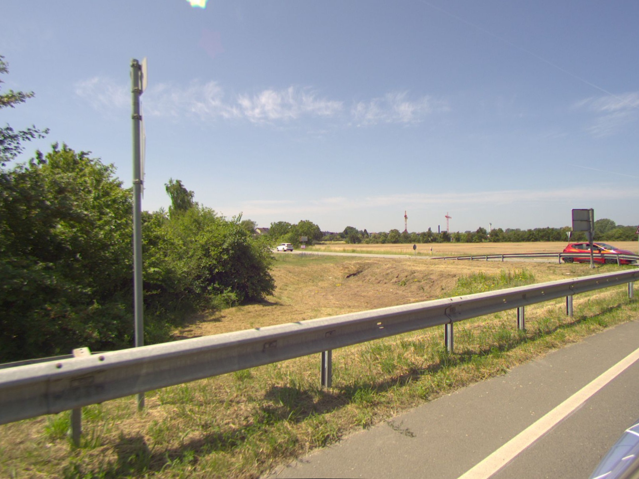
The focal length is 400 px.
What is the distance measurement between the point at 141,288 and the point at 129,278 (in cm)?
85

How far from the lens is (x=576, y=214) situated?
75.6ft

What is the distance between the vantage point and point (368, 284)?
3107 centimetres

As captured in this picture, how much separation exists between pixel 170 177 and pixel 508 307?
157 feet

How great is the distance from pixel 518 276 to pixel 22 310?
929 inches

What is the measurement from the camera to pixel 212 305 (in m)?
13.9

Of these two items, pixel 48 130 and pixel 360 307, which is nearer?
pixel 48 130

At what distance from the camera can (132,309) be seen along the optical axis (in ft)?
35.2

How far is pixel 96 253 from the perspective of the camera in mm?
9809

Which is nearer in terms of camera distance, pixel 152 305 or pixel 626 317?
pixel 626 317

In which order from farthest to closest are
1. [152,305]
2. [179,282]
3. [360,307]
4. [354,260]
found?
[354,260]
[360,307]
[179,282]
[152,305]

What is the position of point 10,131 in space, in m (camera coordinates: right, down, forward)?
(-5.68, -1.91, 7.30)

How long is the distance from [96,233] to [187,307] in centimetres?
425

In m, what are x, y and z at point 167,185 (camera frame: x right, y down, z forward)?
(-19.86, -6.88, 51.80)

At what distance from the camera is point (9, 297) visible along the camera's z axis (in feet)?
21.2

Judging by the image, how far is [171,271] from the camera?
489 inches

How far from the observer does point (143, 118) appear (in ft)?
11.2

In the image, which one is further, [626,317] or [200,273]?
[200,273]

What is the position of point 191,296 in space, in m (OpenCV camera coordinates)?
(-4.46, 1.91, 13.87)

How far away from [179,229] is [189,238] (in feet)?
3.86

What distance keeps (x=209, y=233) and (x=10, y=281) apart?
9866 millimetres

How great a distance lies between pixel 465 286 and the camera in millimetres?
24193

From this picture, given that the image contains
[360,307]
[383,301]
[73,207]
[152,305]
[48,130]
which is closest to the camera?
[48,130]
